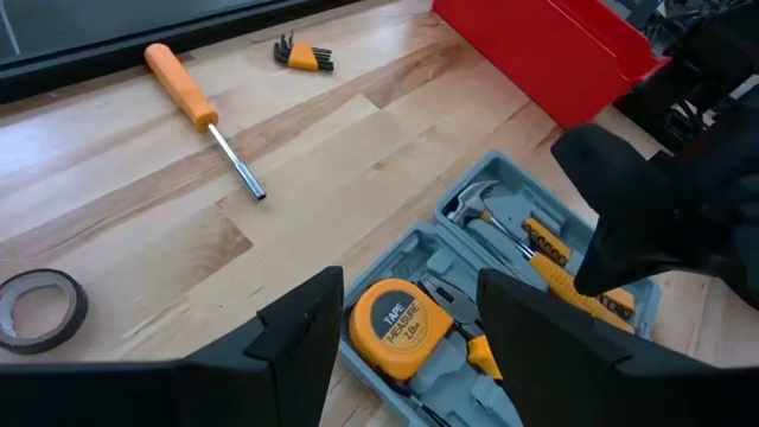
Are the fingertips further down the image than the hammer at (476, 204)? yep
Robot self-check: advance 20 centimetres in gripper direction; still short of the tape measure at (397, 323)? nope
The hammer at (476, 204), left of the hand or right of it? right
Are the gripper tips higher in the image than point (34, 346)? yep
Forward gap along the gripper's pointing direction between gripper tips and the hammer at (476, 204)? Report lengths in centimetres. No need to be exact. 23 centimetres
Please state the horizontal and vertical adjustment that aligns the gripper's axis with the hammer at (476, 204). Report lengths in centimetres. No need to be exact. 7 centimetres right, 5 centimetres down
